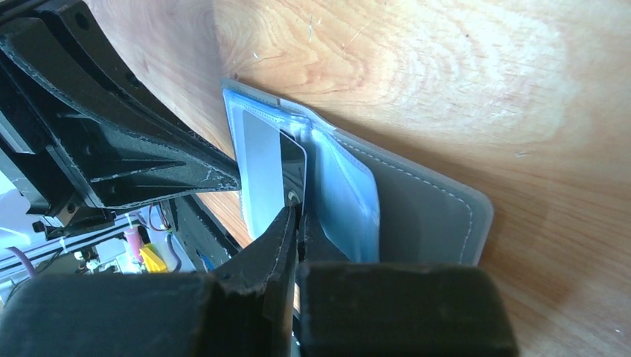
| the point at (398, 166) camera depth | 10.5 cm |
| greater camera distance (the point at (585, 71), the point at (274, 68)) | the point at (274, 68) |
| Distance (the point at (398, 166), the point at (536, 233)) | 4.2 cm |
| camera range to the point at (485, 80) | 7.8 cm |
| measured depth of the point at (419, 142) | 9.9 cm |
| nearer item, the point at (536, 233) vs the point at (40, 149) | the point at (536, 233) |
